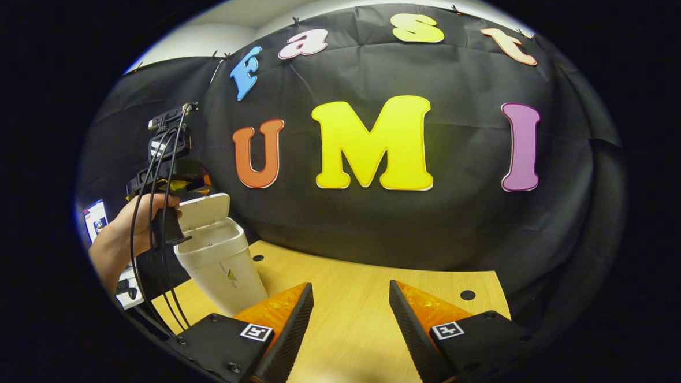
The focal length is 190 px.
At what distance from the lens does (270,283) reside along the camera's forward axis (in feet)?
1.779

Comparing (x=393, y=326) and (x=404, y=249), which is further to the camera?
(x=404, y=249)

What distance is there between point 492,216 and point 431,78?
0.497 meters

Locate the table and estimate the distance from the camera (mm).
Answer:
[357,289], 517 mm

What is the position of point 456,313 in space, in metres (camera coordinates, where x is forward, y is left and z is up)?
(0.071, -0.069, -0.083)

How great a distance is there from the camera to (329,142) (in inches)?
21.51

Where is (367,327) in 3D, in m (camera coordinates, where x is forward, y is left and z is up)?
(0.355, -0.063, -0.400)

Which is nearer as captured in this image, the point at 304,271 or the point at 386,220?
the point at 386,220

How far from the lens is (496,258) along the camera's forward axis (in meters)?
0.427

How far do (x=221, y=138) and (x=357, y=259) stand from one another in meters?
0.866

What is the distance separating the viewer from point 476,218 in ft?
1.391

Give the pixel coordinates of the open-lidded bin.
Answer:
[221, 265]

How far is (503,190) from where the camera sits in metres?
0.367

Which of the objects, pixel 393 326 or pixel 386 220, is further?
pixel 386 220

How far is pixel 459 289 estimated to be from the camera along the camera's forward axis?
1.402ft

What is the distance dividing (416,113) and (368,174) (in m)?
0.241

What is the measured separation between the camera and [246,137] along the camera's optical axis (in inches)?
26.36

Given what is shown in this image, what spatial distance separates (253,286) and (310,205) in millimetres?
353

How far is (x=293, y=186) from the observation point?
633mm
